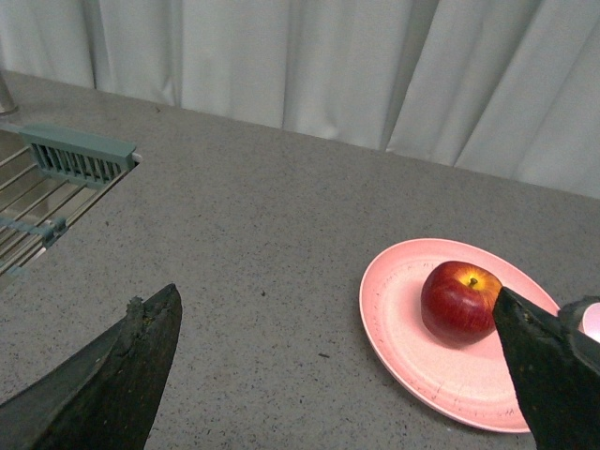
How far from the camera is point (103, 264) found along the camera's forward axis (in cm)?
42.9

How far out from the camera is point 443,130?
66.6cm

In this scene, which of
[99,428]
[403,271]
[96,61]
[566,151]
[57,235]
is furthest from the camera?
[96,61]

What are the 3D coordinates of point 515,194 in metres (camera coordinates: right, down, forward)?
(0.372, -0.062, 0.642)

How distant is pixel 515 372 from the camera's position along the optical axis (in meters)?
0.091

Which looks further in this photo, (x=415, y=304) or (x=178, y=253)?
(x=178, y=253)

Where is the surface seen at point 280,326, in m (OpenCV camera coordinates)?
(-0.020, 0.100, 0.389)

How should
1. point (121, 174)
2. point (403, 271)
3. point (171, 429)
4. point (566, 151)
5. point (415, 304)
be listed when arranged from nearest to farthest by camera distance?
1. point (171, 429)
2. point (415, 304)
3. point (403, 271)
4. point (121, 174)
5. point (566, 151)

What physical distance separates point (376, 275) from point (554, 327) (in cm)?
35.2

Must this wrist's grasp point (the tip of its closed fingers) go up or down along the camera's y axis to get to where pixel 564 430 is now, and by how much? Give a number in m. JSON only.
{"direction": "down", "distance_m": 0.023}

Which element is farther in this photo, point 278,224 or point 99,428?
point 278,224

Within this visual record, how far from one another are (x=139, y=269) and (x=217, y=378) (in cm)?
16.7

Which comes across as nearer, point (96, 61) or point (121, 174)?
point (121, 174)

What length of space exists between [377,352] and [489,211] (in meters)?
0.368

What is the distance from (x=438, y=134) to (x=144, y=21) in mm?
569

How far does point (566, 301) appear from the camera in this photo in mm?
462

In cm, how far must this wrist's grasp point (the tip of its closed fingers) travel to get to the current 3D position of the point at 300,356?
28.4

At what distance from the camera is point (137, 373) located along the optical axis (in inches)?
3.03

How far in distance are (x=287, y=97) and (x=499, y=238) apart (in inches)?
17.18

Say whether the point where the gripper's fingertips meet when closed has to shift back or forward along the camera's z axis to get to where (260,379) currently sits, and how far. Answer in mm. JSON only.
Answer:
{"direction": "forward", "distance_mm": 243}

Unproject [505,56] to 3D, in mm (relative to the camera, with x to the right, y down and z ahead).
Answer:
(315, -265, 565)

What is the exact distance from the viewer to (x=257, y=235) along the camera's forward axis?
492mm

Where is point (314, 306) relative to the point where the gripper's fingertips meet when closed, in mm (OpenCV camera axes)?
(6, 65, 312)

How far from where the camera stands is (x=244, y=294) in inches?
16.39

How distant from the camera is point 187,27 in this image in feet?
2.142

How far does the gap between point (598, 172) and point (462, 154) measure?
225 mm

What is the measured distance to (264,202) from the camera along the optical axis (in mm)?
547
